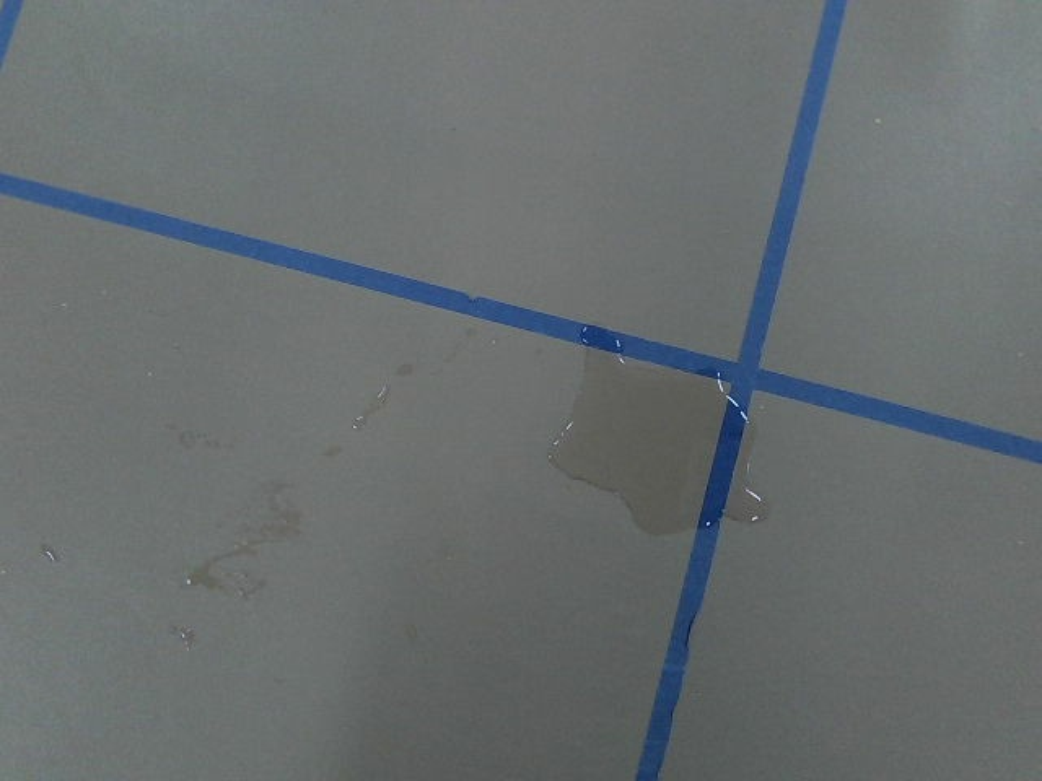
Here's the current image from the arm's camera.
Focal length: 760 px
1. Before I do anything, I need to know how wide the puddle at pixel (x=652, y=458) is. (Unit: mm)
It measures about 68 mm.
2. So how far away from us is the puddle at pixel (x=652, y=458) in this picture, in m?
About 0.349 m from the camera.
